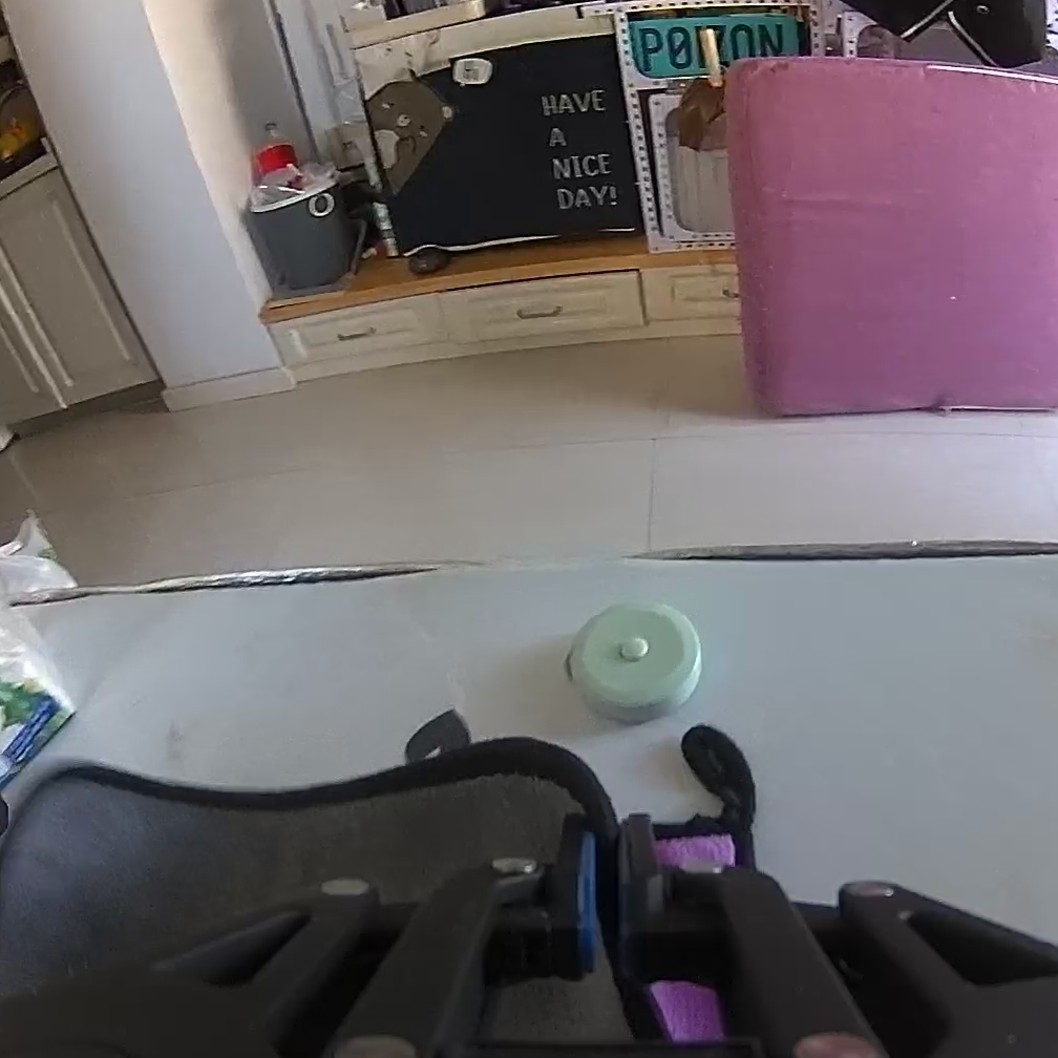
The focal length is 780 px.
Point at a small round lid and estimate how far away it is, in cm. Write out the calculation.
Location: (633, 660)
Opposite edges: (569, 662), (700, 662)
Size in pixels = 700 - 569 = 131 px
True size ≈ 5.0 cm
Distance = focal length × true size / size in pixels = 780 × 5.0 / 131 = 29.8 cm
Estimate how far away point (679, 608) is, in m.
0.322
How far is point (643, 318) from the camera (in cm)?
172.7
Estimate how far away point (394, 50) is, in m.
1.303
